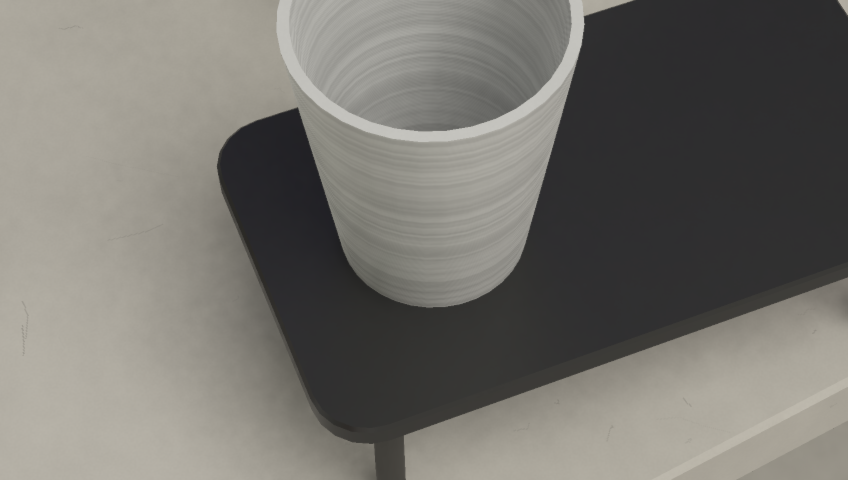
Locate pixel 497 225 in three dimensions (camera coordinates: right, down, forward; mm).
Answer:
(19, -4, 513)

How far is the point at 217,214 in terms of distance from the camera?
0.637 meters

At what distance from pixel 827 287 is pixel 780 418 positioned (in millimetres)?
49

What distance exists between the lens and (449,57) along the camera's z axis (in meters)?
0.541

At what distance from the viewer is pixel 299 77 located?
475 mm

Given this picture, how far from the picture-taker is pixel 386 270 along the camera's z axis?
0.532 metres

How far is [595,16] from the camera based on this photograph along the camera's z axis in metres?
0.602

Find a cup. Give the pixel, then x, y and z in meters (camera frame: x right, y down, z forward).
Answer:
(431,77), at (0.002, -0.044, 0.547)

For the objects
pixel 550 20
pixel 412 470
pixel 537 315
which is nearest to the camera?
pixel 550 20

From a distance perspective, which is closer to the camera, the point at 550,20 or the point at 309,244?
the point at 550,20

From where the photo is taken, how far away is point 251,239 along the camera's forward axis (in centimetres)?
56.0

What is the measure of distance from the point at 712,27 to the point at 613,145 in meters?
0.054

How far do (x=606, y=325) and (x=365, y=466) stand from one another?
0.298 feet

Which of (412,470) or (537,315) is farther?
(412,470)

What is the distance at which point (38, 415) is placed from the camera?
1.963 ft

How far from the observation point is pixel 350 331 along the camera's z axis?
0.543 meters

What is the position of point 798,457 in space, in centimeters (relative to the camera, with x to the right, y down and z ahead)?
(23.5, 13.7, 126.3)

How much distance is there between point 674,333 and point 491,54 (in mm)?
91
